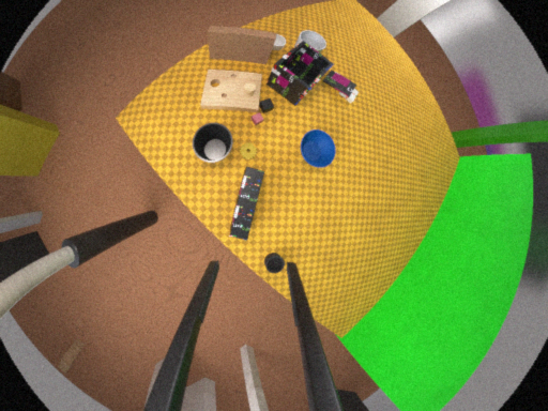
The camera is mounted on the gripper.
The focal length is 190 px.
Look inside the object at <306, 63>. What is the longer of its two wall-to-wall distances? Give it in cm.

~10.2 centimeters.

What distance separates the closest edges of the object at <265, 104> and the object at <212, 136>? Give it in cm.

~11.1 centimeters.

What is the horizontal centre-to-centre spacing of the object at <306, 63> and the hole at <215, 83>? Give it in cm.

~20.3 centimeters.

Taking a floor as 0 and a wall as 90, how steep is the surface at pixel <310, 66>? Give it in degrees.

~89°.

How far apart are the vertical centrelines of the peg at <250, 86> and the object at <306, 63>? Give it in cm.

~13.2 centimeters.

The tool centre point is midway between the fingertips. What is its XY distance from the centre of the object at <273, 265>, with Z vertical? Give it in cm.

~16.1 centimeters.

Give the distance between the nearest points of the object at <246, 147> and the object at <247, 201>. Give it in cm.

~2.2 centimeters.

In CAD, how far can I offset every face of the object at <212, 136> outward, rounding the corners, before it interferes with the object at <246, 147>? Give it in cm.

~2.6 centimeters.

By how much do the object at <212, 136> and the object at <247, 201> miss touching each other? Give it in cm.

~4.5 centimeters.

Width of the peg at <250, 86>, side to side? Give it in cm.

~2.4 centimeters.

